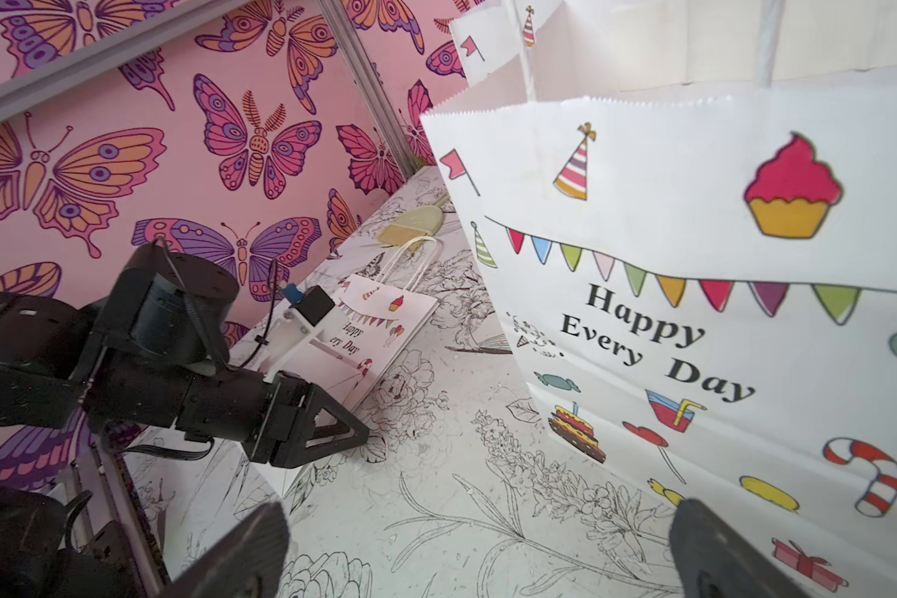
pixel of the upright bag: (717, 318)
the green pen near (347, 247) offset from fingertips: Green pen not visible.
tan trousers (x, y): No tan trousers in this image.
